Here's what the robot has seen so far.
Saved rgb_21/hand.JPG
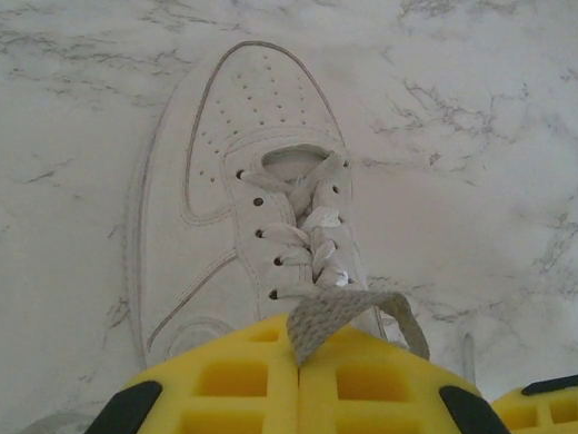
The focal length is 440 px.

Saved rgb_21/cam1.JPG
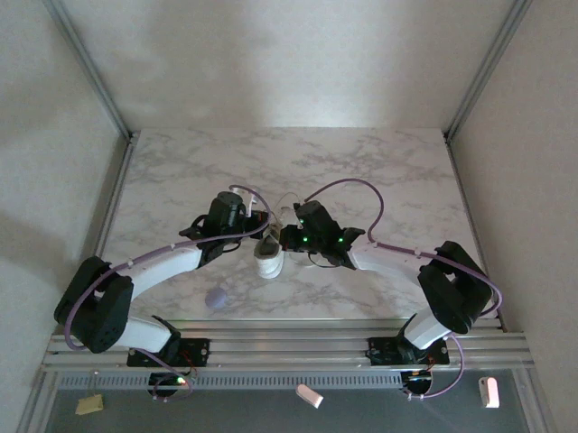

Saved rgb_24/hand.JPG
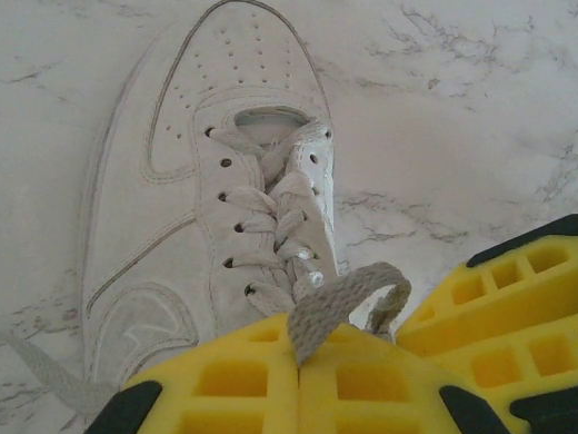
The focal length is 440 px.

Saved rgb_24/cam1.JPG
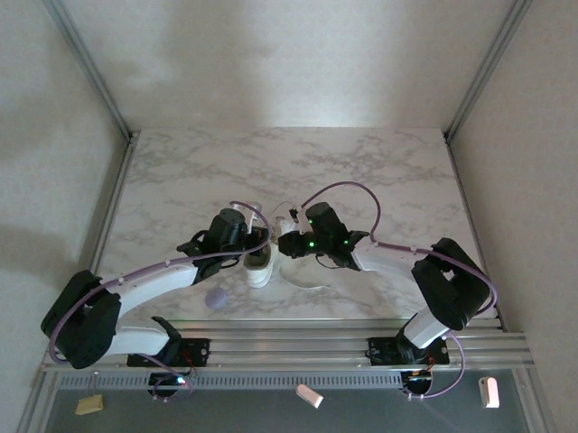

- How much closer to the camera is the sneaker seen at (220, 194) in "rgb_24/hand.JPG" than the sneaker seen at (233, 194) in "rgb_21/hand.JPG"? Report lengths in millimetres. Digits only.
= 32
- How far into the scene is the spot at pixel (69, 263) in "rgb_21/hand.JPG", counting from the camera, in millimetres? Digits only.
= 191
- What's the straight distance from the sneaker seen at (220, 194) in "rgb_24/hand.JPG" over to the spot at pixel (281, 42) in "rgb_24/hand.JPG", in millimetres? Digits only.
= 81
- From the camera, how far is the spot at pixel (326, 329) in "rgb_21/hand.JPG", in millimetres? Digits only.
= 78
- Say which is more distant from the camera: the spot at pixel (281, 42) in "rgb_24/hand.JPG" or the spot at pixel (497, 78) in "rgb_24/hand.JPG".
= spot at pixel (497, 78) in "rgb_24/hand.JPG"
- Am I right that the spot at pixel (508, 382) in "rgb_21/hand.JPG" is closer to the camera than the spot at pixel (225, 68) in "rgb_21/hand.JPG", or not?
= no
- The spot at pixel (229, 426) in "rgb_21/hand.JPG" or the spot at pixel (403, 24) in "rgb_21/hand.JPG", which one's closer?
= spot at pixel (229, 426) in "rgb_21/hand.JPG"
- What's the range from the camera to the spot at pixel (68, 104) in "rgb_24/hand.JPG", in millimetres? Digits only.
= 197
